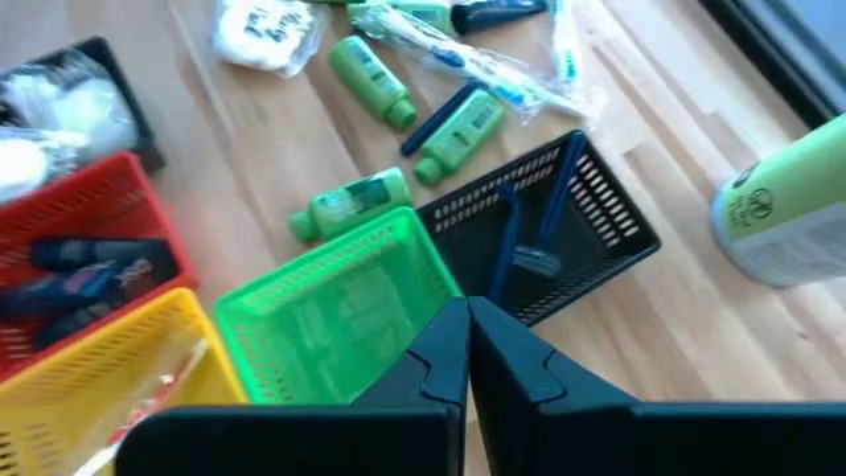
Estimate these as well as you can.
Suppose the picture is spun 180°: on which side of the cap at 300,222 does the dark blue tube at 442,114 land, left or right?
left
In this photo, which edge of the dark blue tube faces toward the cap at 300,222: left or right?
left
